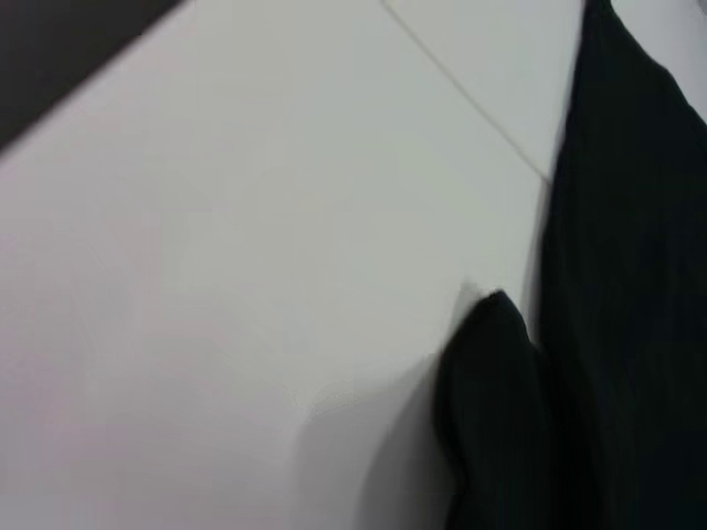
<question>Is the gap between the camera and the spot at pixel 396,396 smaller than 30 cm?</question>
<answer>Yes.</answer>
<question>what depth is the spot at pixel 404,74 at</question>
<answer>34 cm.</answer>
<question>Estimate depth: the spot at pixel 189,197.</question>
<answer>22 cm.</answer>
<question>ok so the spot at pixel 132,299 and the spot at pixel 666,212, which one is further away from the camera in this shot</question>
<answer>The spot at pixel 666,212.</answer>
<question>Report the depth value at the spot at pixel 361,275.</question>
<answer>26 cm.</answer>
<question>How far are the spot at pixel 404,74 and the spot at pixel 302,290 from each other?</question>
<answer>15 cm.</answer>
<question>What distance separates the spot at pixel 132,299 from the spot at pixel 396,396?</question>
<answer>10 cm.</answer>
